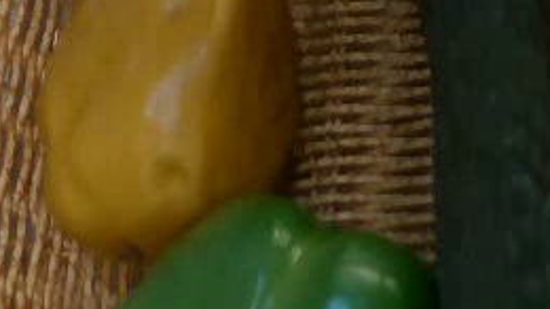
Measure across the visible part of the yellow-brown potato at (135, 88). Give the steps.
Physical span ≈ 6.3 cm
Opposite edges: (38, 96), (295, 76)
Span in pixels = √((295 - 38)² + (96 - 76)²) = 258 px
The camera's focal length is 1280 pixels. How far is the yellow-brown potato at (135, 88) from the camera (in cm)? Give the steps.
Depth = focal length · physical span / span in pixels = 1280 · 6.3 / 258 = 31.3 cm
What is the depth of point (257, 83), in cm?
30.8
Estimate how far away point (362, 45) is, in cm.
33.8
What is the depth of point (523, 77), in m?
0.24
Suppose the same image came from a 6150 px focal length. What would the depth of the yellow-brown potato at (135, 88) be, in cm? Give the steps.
Depth = focal length · physical span / span in pixels = 6150 · 6.3 / 258 = 150.2 cm
